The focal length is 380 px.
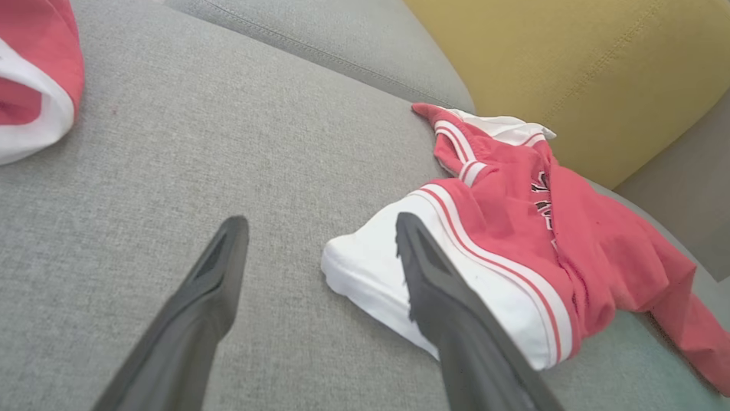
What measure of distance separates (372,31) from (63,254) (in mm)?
603

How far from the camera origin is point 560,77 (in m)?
0.65

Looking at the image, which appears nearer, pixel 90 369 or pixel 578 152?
pixel 90 369

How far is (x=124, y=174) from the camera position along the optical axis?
0.17 m

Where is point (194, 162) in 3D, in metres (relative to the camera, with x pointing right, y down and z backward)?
(-0.093, -0.024, -0.195)

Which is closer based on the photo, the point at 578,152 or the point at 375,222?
the point at 375,222

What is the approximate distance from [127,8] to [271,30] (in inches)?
9.86

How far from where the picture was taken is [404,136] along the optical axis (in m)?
0.35

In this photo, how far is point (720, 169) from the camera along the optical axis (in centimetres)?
70.3

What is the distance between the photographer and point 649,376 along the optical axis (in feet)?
0.94

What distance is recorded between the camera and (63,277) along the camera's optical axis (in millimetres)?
128

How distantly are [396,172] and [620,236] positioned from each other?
0.546ft

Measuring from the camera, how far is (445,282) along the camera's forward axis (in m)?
0.08

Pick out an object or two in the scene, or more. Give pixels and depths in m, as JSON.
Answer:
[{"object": "yellow backrest", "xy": [557, 31], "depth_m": 0.667}]

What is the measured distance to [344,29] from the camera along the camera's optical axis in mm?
586

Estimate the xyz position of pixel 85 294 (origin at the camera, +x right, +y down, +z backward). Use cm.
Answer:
(-10.5, 3.4, -12.9)

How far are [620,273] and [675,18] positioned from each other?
505mm

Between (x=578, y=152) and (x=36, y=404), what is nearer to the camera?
(x=36, y=404)
